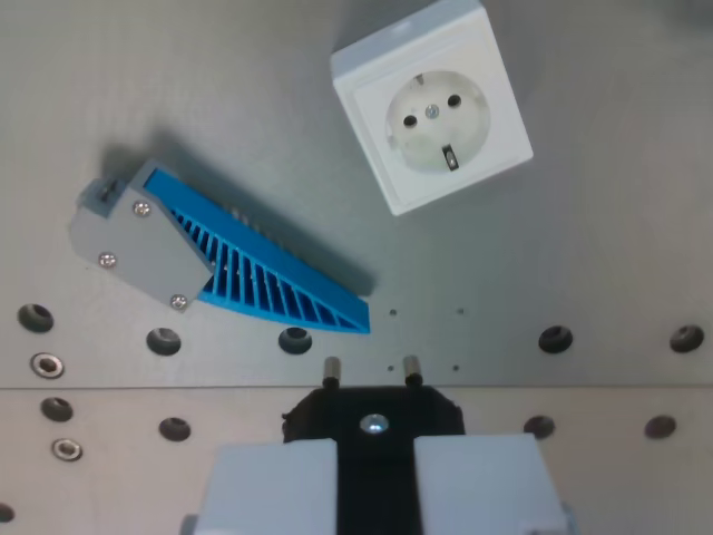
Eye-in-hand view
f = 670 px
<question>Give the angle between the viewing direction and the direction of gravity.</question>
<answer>27°</answer>
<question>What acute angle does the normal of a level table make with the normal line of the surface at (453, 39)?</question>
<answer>24°</answer>
